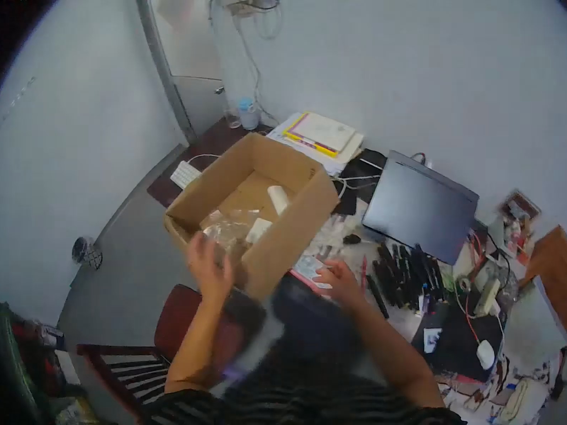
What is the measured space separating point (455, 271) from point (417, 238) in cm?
19.8

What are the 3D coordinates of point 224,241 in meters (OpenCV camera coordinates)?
(-0.178, 0.084, 0.633)

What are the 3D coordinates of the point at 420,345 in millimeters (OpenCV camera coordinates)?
(399, 397, 467)

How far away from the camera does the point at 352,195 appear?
730mm

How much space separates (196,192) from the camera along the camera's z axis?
0.620m

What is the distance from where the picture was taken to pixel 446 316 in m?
0.484

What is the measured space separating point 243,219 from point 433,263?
62.8 centimetres

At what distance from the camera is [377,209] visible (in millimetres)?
624

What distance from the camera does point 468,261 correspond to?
1.836 feet

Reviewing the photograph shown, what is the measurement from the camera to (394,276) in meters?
0.562

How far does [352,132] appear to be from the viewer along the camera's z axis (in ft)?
2.509

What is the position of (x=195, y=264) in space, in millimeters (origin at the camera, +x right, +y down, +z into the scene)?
(-168, 96, 383)

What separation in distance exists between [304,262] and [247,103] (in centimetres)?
73.1

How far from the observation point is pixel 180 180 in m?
0.903

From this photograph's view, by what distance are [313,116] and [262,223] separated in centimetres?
49.6

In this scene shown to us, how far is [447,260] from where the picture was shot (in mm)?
543

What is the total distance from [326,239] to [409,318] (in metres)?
0.357

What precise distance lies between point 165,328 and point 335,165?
1000 millimetres
